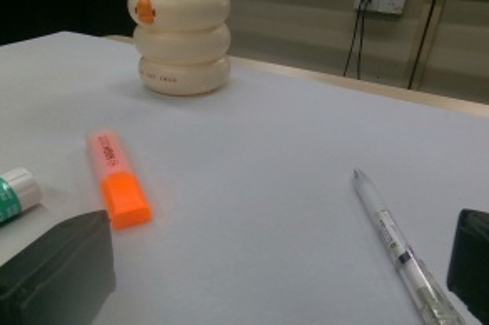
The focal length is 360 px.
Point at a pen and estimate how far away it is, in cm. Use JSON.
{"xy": [444, 320], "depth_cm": 16.4}
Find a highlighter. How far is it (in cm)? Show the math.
Location: (129, 210)
Edges: (101, 183), (133, 172)
Size in pixels = √((133 − 101)² + (183 − 172)²) = 34 px
True size ≈ 2.1 cm
Distance from the camera = focal length × true size / size in pixels = 360 × 2.1 / 34 = 22.2 cm
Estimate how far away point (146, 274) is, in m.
0.187
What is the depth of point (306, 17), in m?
1.463
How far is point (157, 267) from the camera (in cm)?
19.2
